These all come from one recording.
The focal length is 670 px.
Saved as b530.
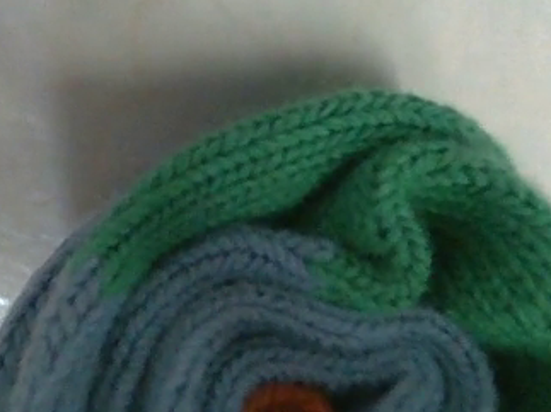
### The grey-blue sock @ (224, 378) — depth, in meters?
Its depth is about 0.062 meters.

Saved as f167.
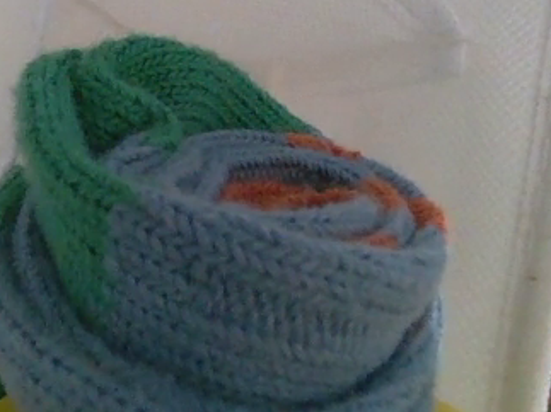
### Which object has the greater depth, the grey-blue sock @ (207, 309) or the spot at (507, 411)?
Farther: the spot at (507, 411)

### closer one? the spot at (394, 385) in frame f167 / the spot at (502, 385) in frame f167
The spot at (394, 385) in frame f167 is closest.

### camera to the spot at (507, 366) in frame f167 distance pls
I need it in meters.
It's roughly 0.102 meters from the lens.

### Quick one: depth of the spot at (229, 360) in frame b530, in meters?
Around 0.062 meters.

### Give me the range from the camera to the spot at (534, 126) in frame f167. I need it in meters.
The camera is 0.108 meters from the spot at (534, 126) in frame f167.

